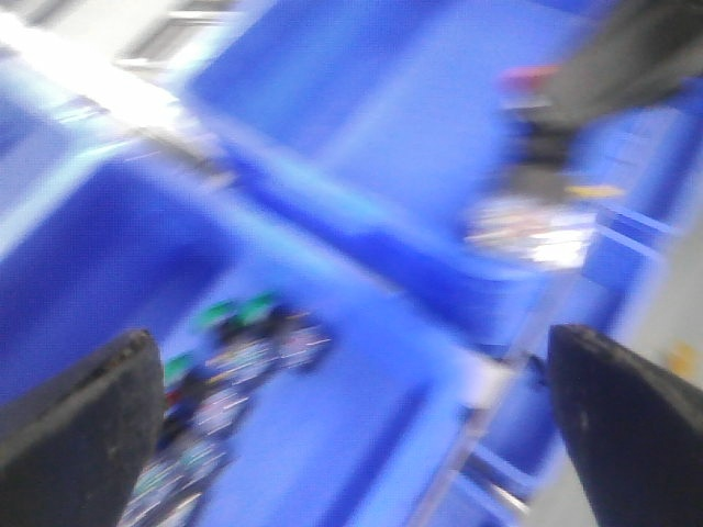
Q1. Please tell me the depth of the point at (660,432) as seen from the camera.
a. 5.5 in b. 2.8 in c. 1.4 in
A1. b

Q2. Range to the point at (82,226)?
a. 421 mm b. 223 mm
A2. a

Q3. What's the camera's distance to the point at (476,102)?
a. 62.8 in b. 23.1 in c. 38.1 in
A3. b

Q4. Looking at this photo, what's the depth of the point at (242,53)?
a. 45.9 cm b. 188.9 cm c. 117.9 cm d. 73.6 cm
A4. a

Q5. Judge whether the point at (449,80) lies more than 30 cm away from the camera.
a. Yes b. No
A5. a

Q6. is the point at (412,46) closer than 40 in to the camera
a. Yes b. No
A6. a

